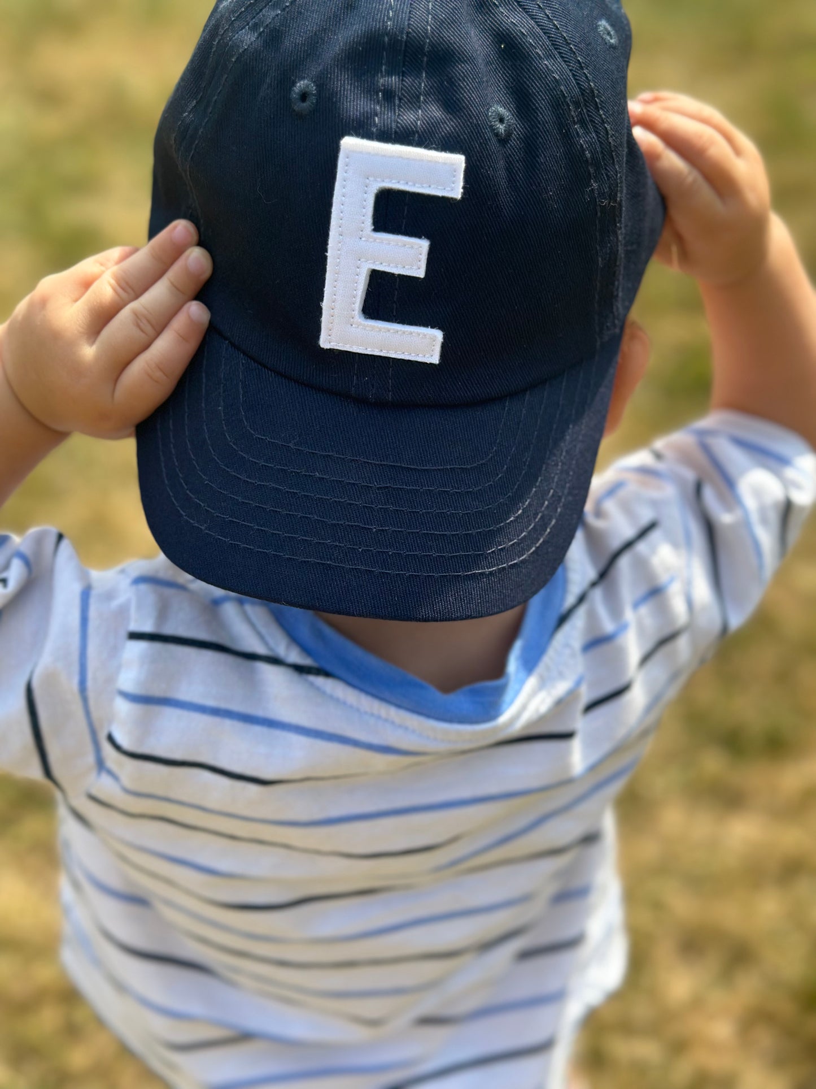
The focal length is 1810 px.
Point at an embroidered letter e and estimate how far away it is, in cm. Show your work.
Position in the image: (376, 245)
Edge pixels: (366, 352), (394, 145)
Size in pixels = √((394 − 366)² + (352 − 145)²) = 209 px
Real size ≈ 6.3 cm
Depth = focal length × real size ÷ size in pixels = 1810 × 6.3 ÷ 209 = 54.6 cm
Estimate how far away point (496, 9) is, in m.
0.54
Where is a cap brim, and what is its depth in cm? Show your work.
Position in the image: (370, 490)
Edge pixels: (142, 484), (585, 493)
Size in pixels = √((585 − 142)² + (493 − 484)²) = 443 px
Real size ≈ 13.9 cm
Depth = focal length × real size ÷ size in pixels = 1810 × 13.9 ÷ 443 = 56.8 cm
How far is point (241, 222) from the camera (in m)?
0.56
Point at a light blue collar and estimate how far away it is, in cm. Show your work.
Position in the image: (418, 689)
Edge pixels: (289, 637), (542, 656)
Size in pixels = √((542 − 289)² + (656 − 637)²) = 254 px
Real size ≈ 8.2 cm
Depth = focal length × real size ÷ size in pixels = 1810 × 8.2 ÷ 254 = 58.4 cm
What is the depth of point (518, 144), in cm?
54.4
